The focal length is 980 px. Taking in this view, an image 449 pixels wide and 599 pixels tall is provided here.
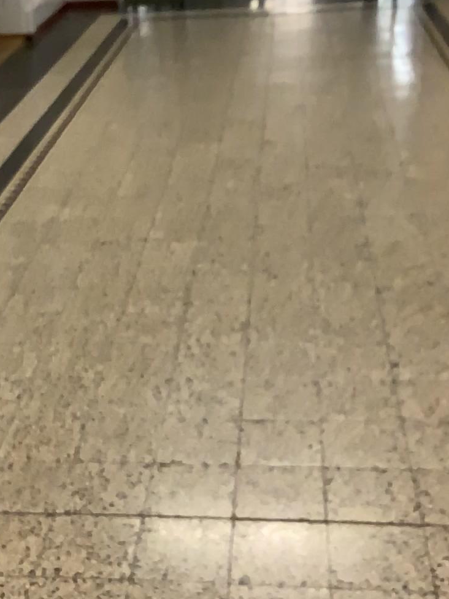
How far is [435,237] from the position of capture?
11.8 ft

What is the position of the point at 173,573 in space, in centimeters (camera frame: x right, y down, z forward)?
(-11, 56, 203)

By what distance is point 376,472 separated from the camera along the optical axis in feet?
7.64

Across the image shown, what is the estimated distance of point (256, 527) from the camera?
2.16 metres

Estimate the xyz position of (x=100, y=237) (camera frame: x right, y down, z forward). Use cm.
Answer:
(-47, -23, 369)

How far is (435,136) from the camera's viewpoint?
4606 millimetres

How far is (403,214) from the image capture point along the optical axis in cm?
379

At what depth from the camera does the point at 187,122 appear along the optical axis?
494 centimetres

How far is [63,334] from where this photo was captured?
118 inches

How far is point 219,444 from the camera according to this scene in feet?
8.00

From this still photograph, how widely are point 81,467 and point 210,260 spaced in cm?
126

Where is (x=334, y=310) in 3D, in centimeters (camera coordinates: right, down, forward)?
(34, 4, 308)

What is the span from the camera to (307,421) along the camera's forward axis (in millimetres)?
2526
